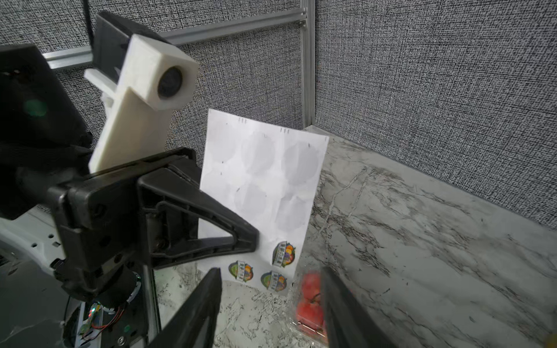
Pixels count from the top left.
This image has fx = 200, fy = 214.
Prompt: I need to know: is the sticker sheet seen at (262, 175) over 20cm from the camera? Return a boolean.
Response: false

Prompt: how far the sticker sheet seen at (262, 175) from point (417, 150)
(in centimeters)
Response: roughly 64.2cm

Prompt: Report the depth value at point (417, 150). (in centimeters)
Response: roughly 58.1cm

